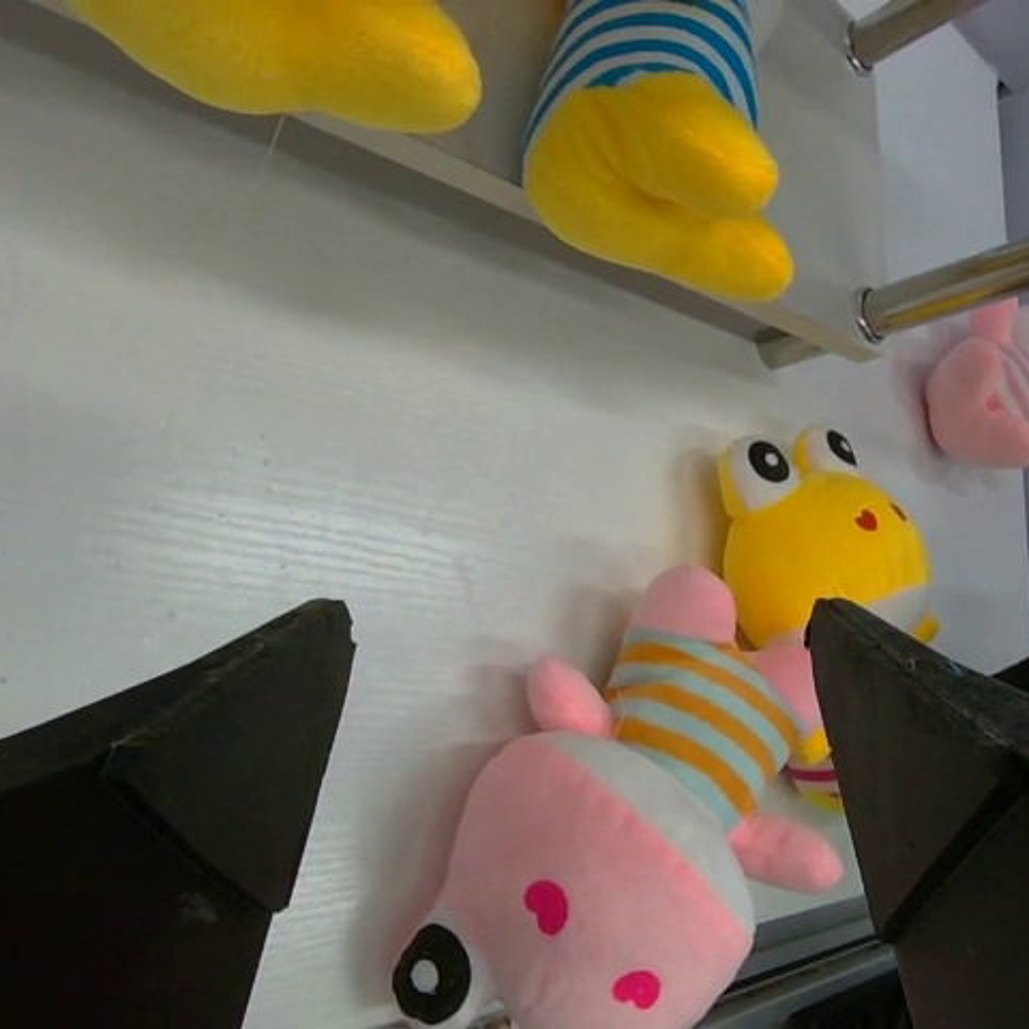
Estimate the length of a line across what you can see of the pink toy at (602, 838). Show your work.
Physical size ≈ 10.9 cm
Opposite edges: (508, 745), (737, 971)
Size in pixels = sqrt((737 - 508)^2 + (971 - 745)^2) = 322 px
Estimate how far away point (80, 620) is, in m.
0.235
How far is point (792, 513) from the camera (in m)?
0.389
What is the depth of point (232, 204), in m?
0.279
